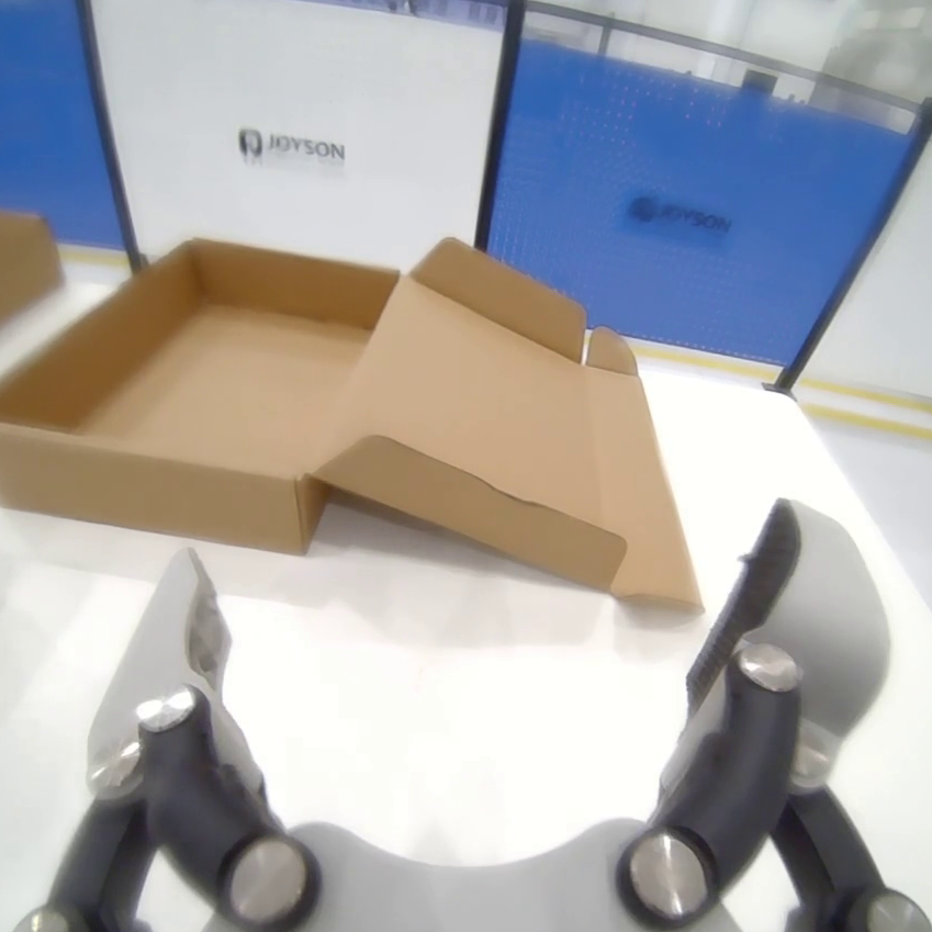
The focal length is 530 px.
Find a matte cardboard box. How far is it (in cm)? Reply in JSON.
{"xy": [235, 384], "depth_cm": 45.3}
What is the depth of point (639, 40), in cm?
169.0
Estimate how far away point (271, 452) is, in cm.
40.0
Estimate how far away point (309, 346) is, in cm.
51.3
